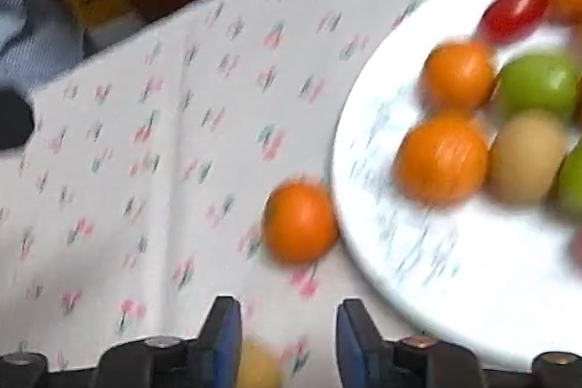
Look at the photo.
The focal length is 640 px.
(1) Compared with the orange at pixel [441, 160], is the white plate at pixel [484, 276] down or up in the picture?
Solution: down
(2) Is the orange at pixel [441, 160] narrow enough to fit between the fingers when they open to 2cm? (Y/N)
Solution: N
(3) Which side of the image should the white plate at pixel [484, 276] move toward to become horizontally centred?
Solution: left
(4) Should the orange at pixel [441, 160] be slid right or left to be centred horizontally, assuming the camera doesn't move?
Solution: left
